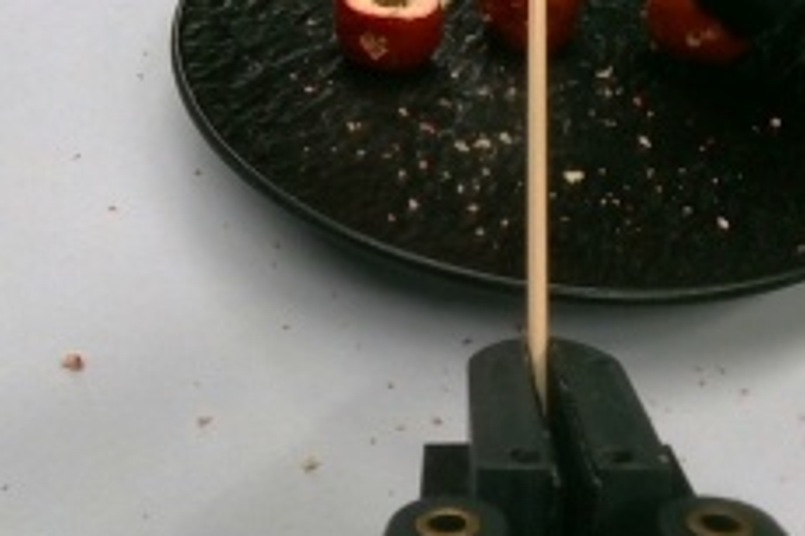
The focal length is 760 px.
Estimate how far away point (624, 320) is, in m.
0.18
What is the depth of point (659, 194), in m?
0.19
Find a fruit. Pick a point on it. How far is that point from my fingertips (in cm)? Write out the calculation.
Where the fingertips would meet: pixel (523, 411), depth ≈ 11.4 cm
Fruit: pixel (393, 15), depth ≈ 20.0 cm
Ahead = object depth − fingertip depth = 20.0 − 11.4 = 8.6 cm
Right of the fingertips ≈ -2.7 cm
Down from the fingertips ≈ -9.9 cm
Straight-line distance = √(ahead² + right² + down²) = √(8.6² + (-2.7)² + (-9.9)²) = 13.4 cm
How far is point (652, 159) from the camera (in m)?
0.20
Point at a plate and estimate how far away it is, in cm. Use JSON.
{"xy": [593, 187], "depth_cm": 18.9}
